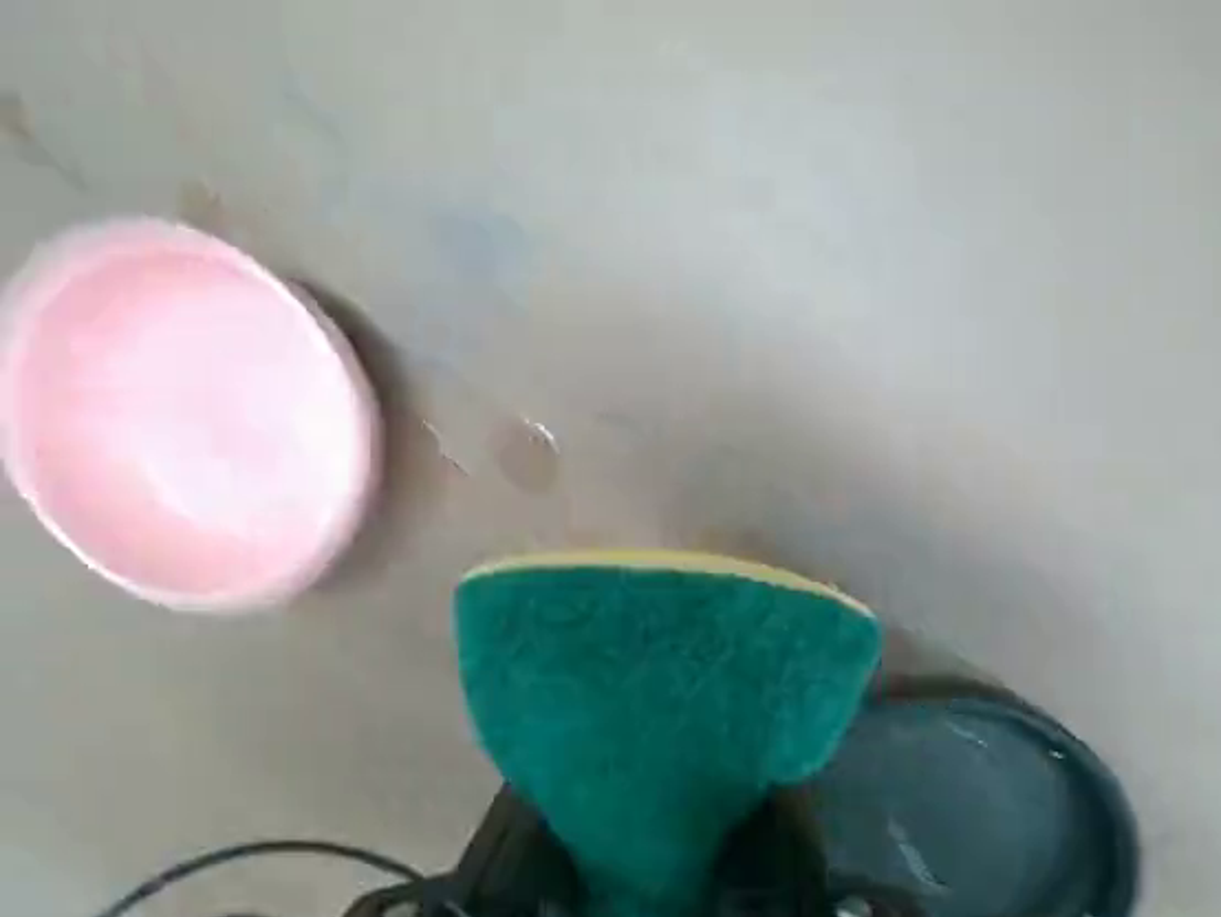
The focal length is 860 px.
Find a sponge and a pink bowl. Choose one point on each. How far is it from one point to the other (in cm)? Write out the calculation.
Sponge: pixel (655, 706), depth: about 12.1 cm
Pink bowl: pixel (184, 417), depth: about 34.0 cm
Difference across the image: about 21.7 cm
Depth difference = 34.0 - 12.1 = 21.9 cm
Total distance = sqrt(difference across the image^2 + depth difference^2) = sqrt(21.7^2 + 21.9^2) = 30.8 cm
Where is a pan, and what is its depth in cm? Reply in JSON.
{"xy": [975, 810], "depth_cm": 36.5}
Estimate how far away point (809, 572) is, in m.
0.35
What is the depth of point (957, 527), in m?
0.34
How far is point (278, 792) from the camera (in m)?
0.40
